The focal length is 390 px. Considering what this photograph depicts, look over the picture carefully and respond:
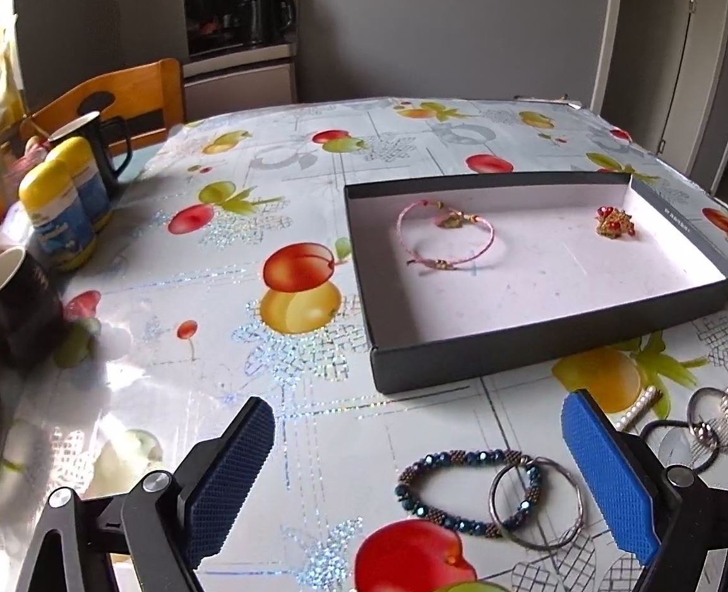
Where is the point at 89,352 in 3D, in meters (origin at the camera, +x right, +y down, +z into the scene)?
(-0.216, 0.043, 0.246)

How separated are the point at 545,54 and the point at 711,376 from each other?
5.191 feet

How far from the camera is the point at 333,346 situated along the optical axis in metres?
0.240

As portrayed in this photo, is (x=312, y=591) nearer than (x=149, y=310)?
Yes

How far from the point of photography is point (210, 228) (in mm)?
351

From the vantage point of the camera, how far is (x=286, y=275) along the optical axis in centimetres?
29.2

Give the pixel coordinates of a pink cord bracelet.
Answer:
(445, 240)

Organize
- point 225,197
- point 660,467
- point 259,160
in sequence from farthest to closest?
point 259,160, point 225,197, point 660,467

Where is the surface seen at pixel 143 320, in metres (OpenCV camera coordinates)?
(-0.172, 0.018, 0.267)

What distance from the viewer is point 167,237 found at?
0.347 meters

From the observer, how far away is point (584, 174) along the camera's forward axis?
31.6 centimetres

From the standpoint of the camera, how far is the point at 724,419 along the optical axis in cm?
16.0

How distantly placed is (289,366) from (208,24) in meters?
1.371

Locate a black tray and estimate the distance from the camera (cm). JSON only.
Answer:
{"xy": [552, 347], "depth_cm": 20.5}

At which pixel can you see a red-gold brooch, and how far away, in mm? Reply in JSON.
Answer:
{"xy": [614, 224], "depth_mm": 300}

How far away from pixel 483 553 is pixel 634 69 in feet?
7.901

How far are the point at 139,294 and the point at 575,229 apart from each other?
15.11 inches

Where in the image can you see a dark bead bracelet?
(464, 486)

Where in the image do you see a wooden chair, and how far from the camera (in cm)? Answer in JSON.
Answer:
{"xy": [117, 104], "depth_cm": 59.9}

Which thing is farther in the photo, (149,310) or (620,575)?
(149,310)

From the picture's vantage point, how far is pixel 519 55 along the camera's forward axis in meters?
1.257

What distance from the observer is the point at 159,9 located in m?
0.978

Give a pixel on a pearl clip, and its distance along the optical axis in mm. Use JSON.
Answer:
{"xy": [641, 404], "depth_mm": 179}
